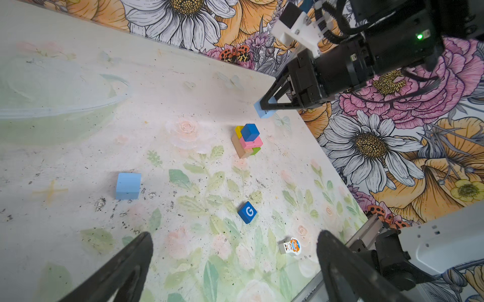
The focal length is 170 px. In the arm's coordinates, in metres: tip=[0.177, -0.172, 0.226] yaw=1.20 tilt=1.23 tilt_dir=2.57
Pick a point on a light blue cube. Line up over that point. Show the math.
Light blue cube: at (128, 186)
Where the gripper would land: (157, 280)
Gap right in the image ~ -0.076 m
Gap up in the image ~ 0.102 m
Image right, in the arm's axes = (cos(yaw), sin(yaw)) = (cos(1.20), sin(1.20)) = (0.362, 0.932)
Image up, in the arm's axes = (-sin(yaw), cos(yaw)) = (-0.932, 0.362)
Move = gap right * image right + gap up * image up = -0.076 * (0.362, 0.932) + 0.102 * (-0.932, 0.362) = (-0.123, -0.034) m
New position = tip + move = (0.177, -0.172) + (-0.123, -0.034) = (0.054, -0.206) m
Length of the move = sqrt((-0.123)**2 + (-0.034)**2) = 0.128 m
Already lined up (within 0.02 m)? 0.128 >= 0.02, so no
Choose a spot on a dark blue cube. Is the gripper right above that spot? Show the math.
Dark blue cube: at (247, 212)
Where the gripper would land: (157, 280)
Gap right in the image ~ 0.143 m
Gap up in the image ~ 0.109 m
Image right, in the arm's axes = (cos(yaw), sin(yaw)) = (cos(1.20), sin(1.20)) = (0.362, 0.932)
Image up, in the arm's axes = (-sin(yaw), cos(yaw)) = (-0.932, 0.362)
Move = gap right * image right + gap up * image up = 0.143 * (0.362, 0.932) + 0.109 * (-0.932, 0.362) = (-0.050, 0.173) m
New position = tip + move = (0.177, -0.172) + (-0.050, 0.173) = (0.127, 0.001) m
Length of the move = sqrt((-0.050)**2 + 0.173**2) = 0.180 m
Lined up (within 0.02 m)? 0.180 >= 0.02, so no
